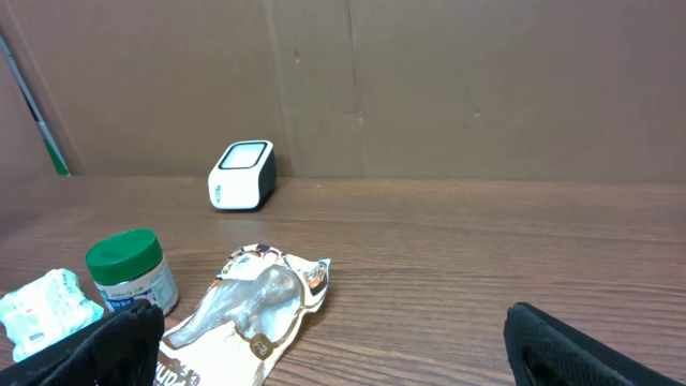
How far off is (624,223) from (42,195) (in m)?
1.076

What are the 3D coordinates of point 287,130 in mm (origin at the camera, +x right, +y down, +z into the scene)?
(-99, -116, 662)

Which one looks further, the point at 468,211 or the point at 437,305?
the point at 468,211

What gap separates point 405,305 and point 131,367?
305mm

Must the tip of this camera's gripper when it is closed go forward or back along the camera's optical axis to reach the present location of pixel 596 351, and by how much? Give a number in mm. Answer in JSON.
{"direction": "back", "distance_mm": 28}

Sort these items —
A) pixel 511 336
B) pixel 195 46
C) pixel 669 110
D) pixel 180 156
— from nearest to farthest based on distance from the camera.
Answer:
1. pixel 511 336
2. pixel 669 110
3. pixel 195 46
4. pixel 180 156

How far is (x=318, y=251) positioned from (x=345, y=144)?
0.251 m

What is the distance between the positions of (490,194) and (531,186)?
72 mm

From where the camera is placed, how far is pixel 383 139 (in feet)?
2.013

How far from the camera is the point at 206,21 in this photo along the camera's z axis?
0.622 metres

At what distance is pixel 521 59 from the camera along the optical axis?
0.501 m

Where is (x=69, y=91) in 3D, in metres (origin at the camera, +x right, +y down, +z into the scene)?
(-0.637, -0.235, 0.809)

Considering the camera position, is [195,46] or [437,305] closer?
[437,305]

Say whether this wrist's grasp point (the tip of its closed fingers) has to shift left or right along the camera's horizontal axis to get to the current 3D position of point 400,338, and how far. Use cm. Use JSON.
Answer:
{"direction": "right", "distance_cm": 5.5}

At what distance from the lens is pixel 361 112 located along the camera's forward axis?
23.79 inches

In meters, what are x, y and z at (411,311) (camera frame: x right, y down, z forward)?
(0.070, 0.118, 0.343)

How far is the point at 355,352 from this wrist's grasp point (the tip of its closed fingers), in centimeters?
23.8

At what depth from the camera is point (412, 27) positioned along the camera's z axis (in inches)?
20.67

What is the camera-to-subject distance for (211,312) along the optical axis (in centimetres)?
33.8

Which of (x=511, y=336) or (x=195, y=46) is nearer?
(x=511, y=336)

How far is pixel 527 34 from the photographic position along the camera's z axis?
19.10 inches

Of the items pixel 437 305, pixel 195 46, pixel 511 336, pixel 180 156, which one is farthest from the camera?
pixel 180 156

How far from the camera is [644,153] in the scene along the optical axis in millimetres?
504

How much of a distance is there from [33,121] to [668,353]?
50.48 inches

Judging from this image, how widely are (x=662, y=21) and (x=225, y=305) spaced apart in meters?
0.621

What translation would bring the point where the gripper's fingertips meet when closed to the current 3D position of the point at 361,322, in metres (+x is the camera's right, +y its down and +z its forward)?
(0.021, 0.092, 0.242)

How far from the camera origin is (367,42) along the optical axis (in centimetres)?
55.3
